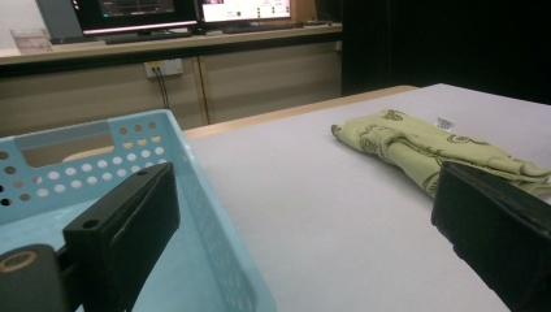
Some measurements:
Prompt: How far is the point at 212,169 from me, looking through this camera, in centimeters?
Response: Approx. 36.1 centimeters.

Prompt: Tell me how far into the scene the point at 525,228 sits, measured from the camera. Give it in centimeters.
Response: Approx. 6.1 centimeters.

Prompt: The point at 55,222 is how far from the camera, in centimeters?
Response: Approx. 28.0 centimeters.

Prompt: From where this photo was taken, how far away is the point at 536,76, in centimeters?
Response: Approx. 85.3 centimeters.

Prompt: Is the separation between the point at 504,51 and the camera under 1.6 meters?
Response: Yes.

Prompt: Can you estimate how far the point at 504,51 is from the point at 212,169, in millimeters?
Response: Approx. 1090 millimeters.

